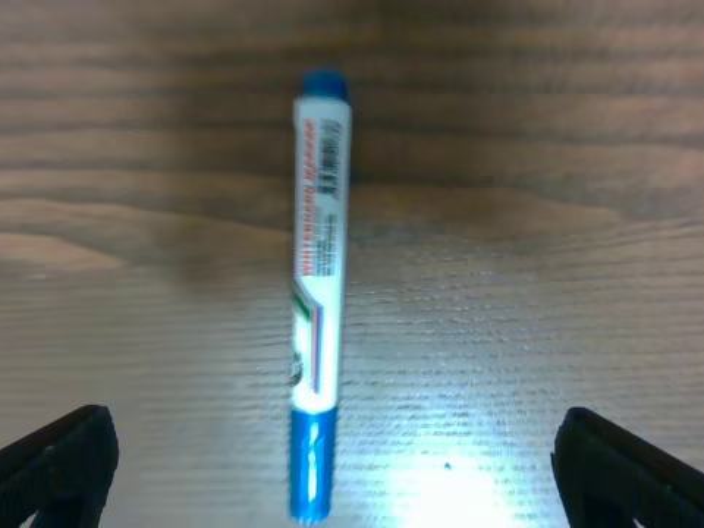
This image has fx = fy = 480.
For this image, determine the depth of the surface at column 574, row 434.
about 90 mm
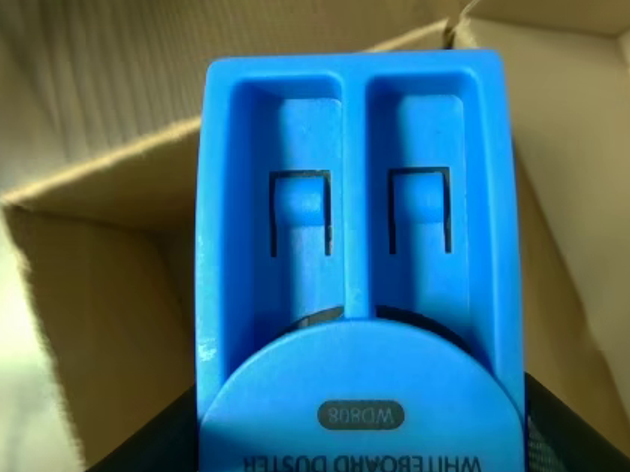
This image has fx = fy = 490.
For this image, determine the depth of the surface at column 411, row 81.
about 81 mm
